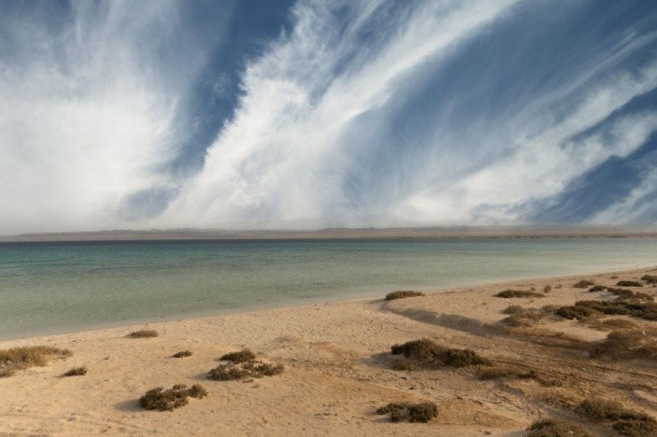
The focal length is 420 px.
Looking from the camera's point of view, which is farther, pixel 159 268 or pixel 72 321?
pixel 159 268

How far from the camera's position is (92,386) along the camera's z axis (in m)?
14.0

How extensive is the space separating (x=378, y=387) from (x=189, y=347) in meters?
9.67

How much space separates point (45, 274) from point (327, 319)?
1768 inches

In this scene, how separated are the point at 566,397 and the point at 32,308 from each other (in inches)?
1349

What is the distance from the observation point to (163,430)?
1033 cm

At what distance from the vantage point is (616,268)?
56132 millimetres

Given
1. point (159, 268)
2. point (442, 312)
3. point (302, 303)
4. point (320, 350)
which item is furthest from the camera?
point (159, 268)

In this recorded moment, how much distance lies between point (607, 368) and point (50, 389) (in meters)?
18.5

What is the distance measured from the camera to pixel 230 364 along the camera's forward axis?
617 inches

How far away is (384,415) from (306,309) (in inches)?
709

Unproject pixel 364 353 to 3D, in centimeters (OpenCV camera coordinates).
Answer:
(154, 567, 1752)

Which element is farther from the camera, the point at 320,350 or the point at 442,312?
the point at 442,312

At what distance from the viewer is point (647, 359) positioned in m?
14.3

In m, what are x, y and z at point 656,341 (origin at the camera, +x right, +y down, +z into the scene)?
(12.51, 4.70, 15.64)

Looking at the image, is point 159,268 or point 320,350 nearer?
point 320,350

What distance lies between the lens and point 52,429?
34.8 ft

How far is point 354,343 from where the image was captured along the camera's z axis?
63.5ft

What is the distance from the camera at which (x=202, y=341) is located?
2059cm

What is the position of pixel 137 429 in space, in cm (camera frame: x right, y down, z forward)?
(-467, 521, 1044)

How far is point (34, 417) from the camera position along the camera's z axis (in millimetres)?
11412

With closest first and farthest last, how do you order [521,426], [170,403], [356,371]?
1. [521,426]
2. [170,403]
3. [356,371]

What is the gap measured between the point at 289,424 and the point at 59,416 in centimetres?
631
